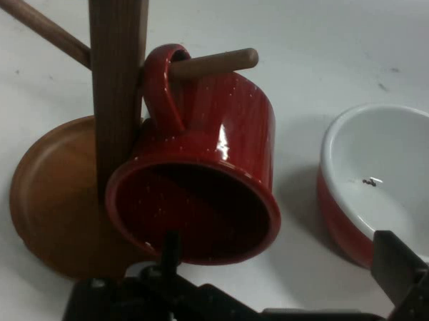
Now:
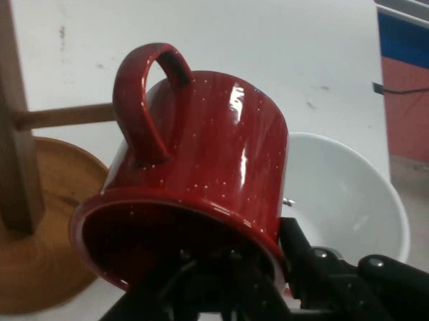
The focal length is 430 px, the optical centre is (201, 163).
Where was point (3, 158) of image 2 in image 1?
[119, 120]
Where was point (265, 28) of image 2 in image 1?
[329, 13]
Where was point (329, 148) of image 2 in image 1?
[418, 123]
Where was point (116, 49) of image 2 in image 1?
[185, 36]
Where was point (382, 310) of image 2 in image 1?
on the gripper
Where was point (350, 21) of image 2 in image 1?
[413, 6]
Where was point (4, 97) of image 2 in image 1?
[138, 47]
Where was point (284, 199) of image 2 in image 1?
[367, 179]
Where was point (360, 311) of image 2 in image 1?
on the gripper
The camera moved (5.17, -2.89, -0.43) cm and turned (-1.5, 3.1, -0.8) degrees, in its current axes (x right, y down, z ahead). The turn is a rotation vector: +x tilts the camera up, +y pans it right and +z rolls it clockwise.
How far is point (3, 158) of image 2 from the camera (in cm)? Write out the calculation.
Match in image 1: (119, 120)
Lens distortion: small
Corrected for the turn = (119, 120) rotated by (1.5, -3.1, 0.8) degrees = (95, 107)
Disparity in x = 95 − 3 = 92 px
Pixels from centre = 95 − 201 = -106 px
Depth = (focal length × move right − pixels from centre × move ahead) / disparity = (430 × 5.17 − (-106) × (-0.43)) / 92 = (2223.1 − 45.58) / 92 = 2177.52 / 92 = 23.7 cm
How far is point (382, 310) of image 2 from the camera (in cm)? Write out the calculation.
Match in image 1: it moves with the camera, so can't triangulate
Depth by eye ≈ 10.2 cm
